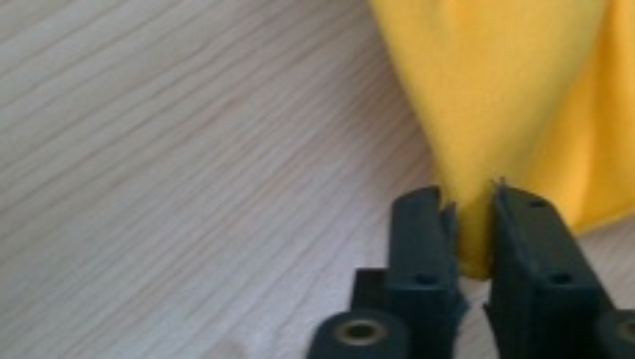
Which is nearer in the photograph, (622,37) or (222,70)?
(622,37)

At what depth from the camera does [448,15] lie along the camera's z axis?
12.7cm

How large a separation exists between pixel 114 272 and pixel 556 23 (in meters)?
0.11

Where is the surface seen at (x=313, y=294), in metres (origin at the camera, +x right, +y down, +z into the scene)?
(-0.001, 0.026, 0.139)

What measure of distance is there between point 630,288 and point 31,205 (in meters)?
0.14

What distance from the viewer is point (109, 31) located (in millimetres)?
171

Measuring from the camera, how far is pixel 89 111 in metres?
0.16

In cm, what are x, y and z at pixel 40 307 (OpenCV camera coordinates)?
(-6.1, 2.9, 14.3)

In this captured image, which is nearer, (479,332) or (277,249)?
(479,332)

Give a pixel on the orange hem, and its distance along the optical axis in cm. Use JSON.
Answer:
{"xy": [470, 122], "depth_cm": 11.0}

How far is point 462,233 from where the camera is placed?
0.11 metres

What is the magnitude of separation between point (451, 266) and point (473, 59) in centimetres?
5.4

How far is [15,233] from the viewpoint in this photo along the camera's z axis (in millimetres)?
151

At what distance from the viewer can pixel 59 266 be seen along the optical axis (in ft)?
0.48

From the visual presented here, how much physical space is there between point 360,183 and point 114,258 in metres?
0.06

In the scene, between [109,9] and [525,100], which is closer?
[525,100]

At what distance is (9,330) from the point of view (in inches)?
5.57

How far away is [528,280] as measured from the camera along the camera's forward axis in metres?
0.07
